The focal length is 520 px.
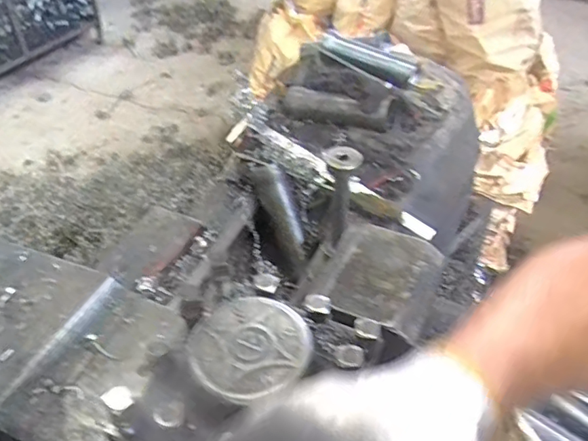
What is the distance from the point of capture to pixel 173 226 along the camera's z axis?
733 mm

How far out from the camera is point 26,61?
2571 millimetres

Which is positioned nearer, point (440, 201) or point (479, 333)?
point (479, 333)

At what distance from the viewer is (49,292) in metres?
0.586

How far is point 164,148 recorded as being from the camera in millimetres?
2212

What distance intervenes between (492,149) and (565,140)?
118.7 cm

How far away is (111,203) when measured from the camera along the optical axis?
1.673 m

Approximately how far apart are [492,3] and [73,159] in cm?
169.9

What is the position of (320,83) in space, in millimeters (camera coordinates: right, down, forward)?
(47, -243, 922)

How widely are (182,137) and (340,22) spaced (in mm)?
841

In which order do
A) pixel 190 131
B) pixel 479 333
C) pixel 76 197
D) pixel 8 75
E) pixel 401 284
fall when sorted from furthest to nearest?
pixel 8 75
pixel 190 131
pixel 76 197
pixel 401 284
pixel 479 333

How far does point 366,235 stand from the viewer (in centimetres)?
60.1

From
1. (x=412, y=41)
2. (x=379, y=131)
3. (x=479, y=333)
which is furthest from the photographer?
(x=412, y=41)

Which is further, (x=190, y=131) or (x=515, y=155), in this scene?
(x=190, y=131)

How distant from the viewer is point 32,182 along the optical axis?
1968 mm

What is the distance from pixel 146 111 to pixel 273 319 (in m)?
2.211

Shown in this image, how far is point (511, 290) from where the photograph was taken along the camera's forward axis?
0.301m

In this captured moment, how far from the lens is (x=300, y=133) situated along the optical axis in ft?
3.116

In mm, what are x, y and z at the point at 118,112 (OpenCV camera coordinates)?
(-806, -497, 2404)

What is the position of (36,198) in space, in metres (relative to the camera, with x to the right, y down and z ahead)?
(-0.898, -0.077, 1.834)

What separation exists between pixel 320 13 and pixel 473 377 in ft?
7.136

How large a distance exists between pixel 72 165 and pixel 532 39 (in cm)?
182.6
